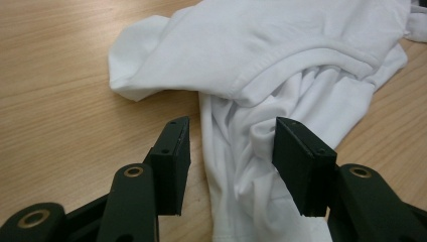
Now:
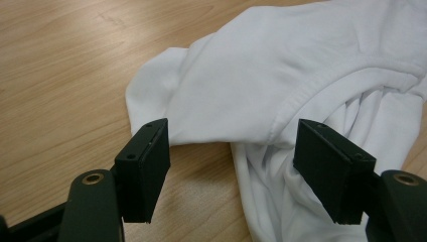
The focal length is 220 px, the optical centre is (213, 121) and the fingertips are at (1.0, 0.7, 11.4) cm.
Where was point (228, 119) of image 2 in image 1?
[196, 72]
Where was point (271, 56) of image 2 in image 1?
[243, 29]
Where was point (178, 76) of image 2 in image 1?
[159, 40]
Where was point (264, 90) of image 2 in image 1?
[232, 53]
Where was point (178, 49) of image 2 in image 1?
[161, 18]
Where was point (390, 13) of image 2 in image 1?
[359, 9]
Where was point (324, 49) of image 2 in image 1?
[292, 29]
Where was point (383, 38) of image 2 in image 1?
[347, 29]
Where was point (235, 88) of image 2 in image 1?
[206, 49]
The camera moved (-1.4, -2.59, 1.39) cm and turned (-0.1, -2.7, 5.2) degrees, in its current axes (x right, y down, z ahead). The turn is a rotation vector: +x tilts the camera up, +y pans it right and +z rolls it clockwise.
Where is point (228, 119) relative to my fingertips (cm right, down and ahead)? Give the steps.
Match in image 1: (196, 72)
Lens distortion: small
With the camera's turn undone = (196, 72) rotated by (0.1, 2.7, -5.2) degrees = (202, 73)
Disparity in y = 73 - 119 = -46 px
Pixels from centre = 73 - 121 = -48 px
Depth = (focal length · move down - pixels from centre · move ahead) / disparity = (220 · (-2.59) - (-48) · 1.39) / (-46) = (-569.8 - (-66.72)) / (-46) = -503.08 / (-46) = 10.9 cm
Right of the camera = (x - centre x) · depth / focal length = (228 - 213) · 10.9 / 220 = 0.7 cm
Down from the camera = (y - centre y) · depth / focal length = (119 - 121) · 10.9 / 220 = -0.1 cm
Offset = (right, down, depth) - fingertips = (0.7, -0.1, 10.9) - (1.0, 0.7, 11.4) = (-0.3, -0.8, -0.5) cm
Between the fingers? yes
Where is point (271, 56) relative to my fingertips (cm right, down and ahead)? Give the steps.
Match in image 1: (243, 29)
Lens distortion: small
With the camera's turn undone = (243, 29) rotated by (0.1, 2.7, -5.2) degrees = (245, 25)
Disparity in y = 25 - 56 = -31 px
Pixels from centre = 25 - 121 = -96 px
Depth = (focal length · move down - pixels from centre · move ahead) / disparity = (220 · (-2.59) - (-96) · 1.39) / (-31) = (-569.8 - (-133.44)) / (-31) = -436.36 / (-31) = 14.1 cm
Right of the camera = (x - centre x) · depth / focal length = (271 - 213) · 14.1 / 220 = 3.7 cm
Down from the camera = (y - centre y) · depth / focal length = (56 - 121) · 14.1 / 220 = -4.2 cm
Offset = (right, down, depth) - fingertips = (3.7, -4.2, 14.1) - (1.0, 0.7, 11.4) = (2.7, -4.9, 2.7) cm
Between the fingers? no
